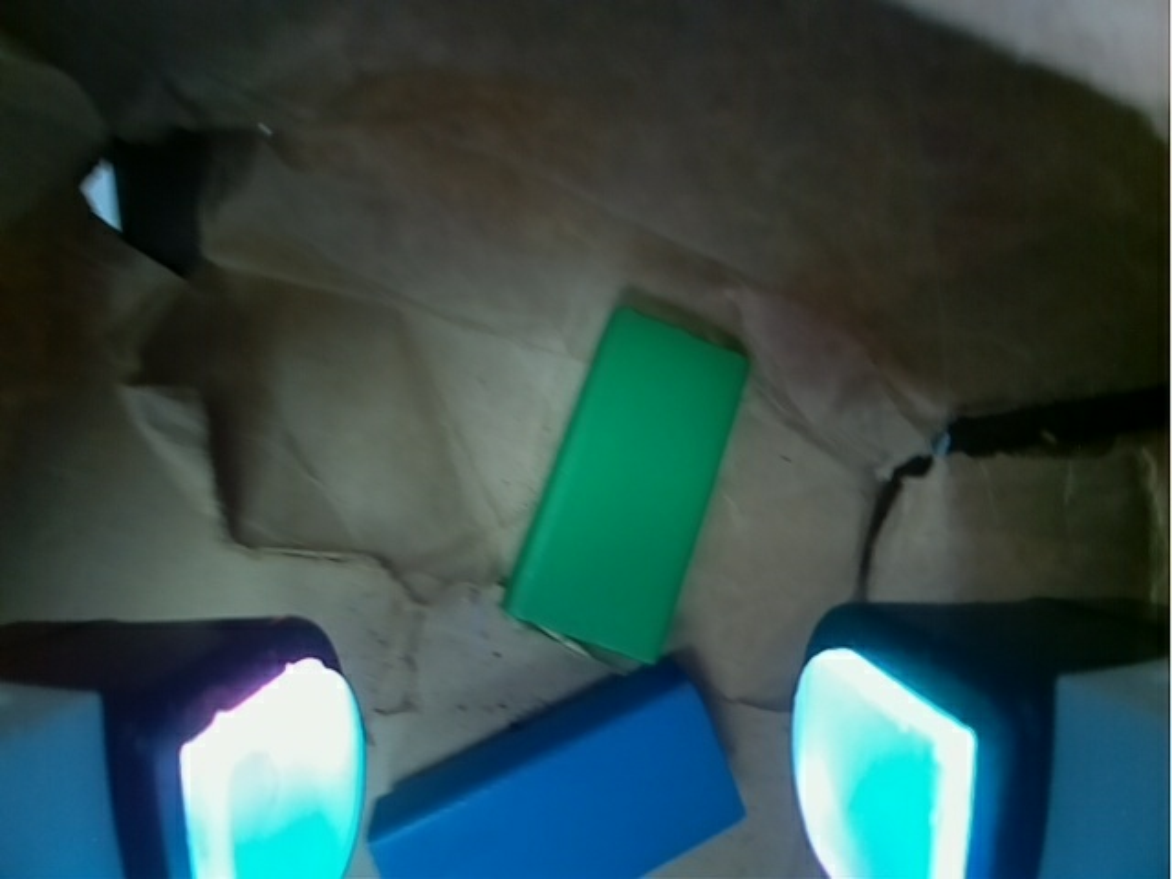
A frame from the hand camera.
[request] open gripper how much for the green block @ (630, 486)?
[reply] about 3.0 cm
[request] Any idea how far the green block @ (630, 486) is from the bright blue block @ (559, 788)?
[reply] about 5.6 cm
[request] real length of the green block @ (630, 486)?
[reply] about 6.4 cm
